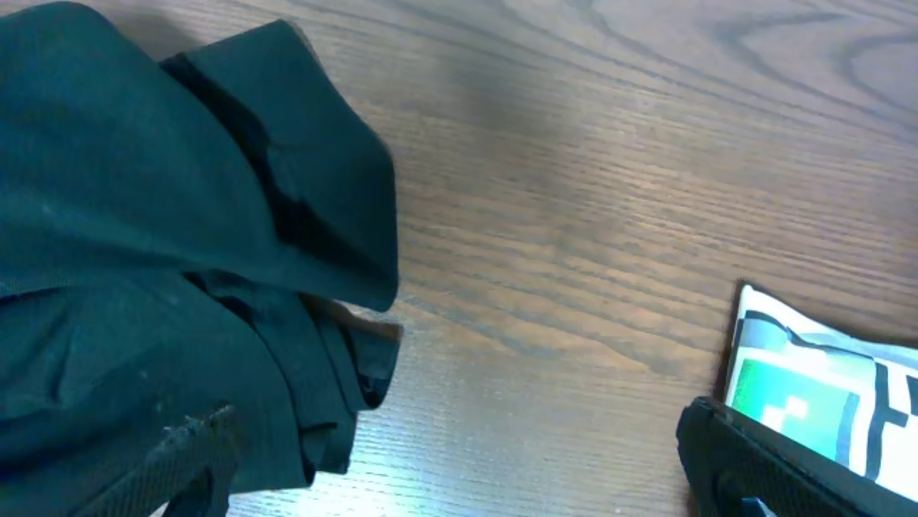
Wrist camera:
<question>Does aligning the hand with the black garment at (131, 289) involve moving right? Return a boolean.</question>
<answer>false</answer>
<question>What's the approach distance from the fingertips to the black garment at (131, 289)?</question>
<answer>roughly 12.3 cm</answer>
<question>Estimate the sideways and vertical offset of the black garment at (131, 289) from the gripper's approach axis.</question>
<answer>left: 16.0 cm, down: 3.9 cm</answer>
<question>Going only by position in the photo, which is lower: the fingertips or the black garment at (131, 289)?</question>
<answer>the fingertips</answer>
